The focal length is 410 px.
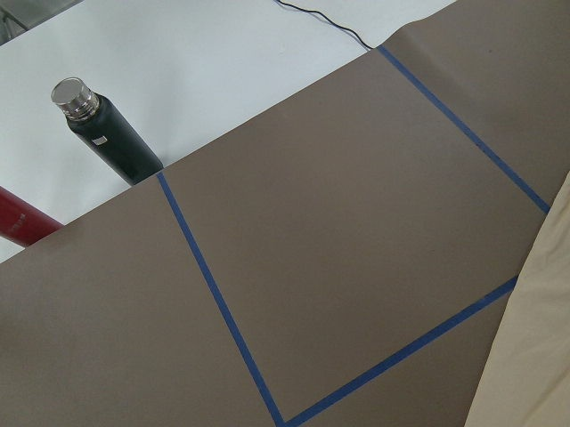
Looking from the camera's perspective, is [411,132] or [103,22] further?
[103,22]

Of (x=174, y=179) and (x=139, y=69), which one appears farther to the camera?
(x=139, y=69)

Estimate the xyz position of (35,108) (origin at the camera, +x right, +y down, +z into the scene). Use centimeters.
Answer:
(-54.5, -23.5, 89.8)

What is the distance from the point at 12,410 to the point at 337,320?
42.6cm

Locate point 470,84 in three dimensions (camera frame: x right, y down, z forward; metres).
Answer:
(0.269, -0.192, 0.600)

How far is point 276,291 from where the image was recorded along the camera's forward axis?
1.718 feet

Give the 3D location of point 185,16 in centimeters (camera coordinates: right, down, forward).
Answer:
(-22.6, -45.4, 93.9)

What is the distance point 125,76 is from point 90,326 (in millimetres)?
571

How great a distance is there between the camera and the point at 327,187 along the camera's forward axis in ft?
1.88

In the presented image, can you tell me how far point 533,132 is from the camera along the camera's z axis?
0.55 metres

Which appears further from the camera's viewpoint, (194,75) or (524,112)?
(194,75)

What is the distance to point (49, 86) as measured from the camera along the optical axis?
92.1 cm

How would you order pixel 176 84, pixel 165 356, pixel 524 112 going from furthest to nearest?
pixel 176 84
pixel 524 112
pixel 165 356

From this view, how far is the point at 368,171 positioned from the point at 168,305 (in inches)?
12.70

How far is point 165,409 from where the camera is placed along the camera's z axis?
48.7 cm

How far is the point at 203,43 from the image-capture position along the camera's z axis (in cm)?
89.2

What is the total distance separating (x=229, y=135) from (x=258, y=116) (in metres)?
0.06

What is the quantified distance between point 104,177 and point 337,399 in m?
0.58

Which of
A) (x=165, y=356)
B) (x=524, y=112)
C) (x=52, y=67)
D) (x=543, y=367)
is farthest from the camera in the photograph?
(x=52, y=67)

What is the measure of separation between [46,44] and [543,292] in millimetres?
1124

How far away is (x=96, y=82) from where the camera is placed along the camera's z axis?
2.953ft

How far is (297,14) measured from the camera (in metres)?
0.88

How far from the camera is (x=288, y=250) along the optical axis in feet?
1.79
